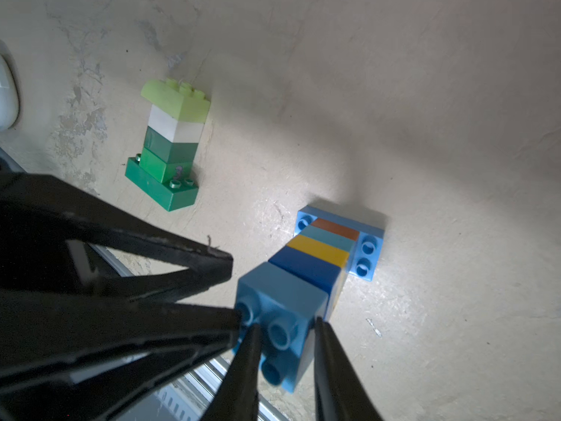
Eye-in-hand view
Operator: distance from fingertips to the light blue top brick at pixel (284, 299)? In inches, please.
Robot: 0.8 in
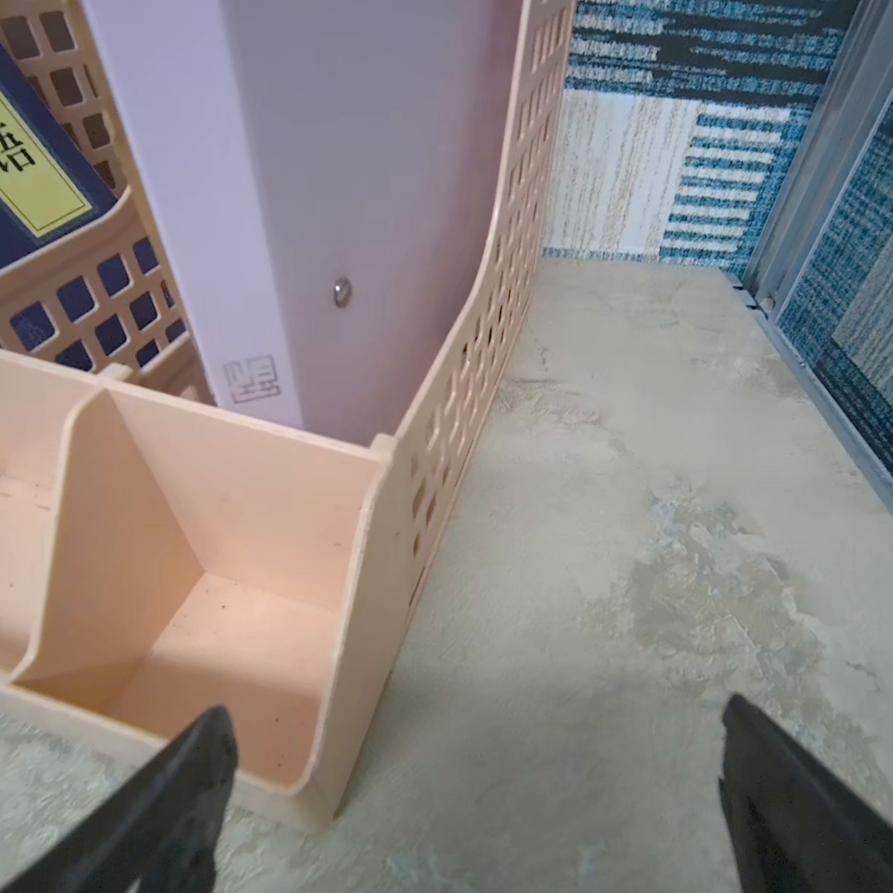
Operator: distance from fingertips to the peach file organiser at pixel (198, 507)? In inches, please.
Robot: 4.8 in
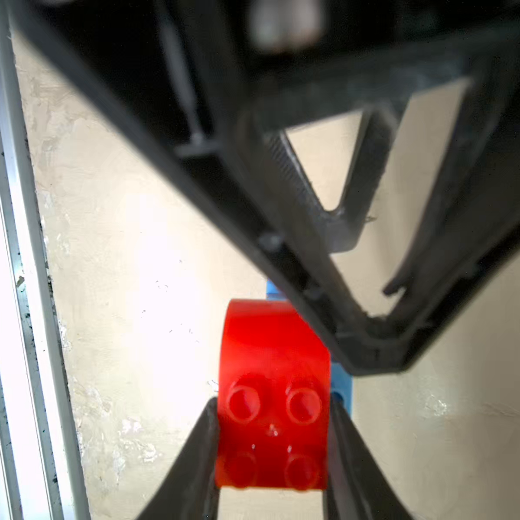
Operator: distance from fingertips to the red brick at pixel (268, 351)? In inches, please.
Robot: 1.2 in
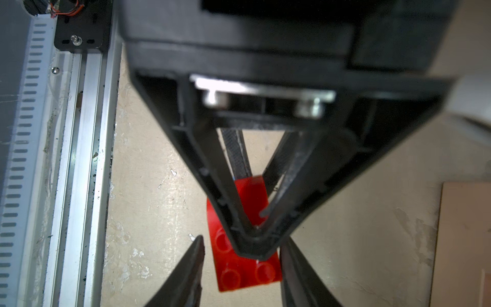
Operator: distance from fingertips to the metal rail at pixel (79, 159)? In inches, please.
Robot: 10.2 in
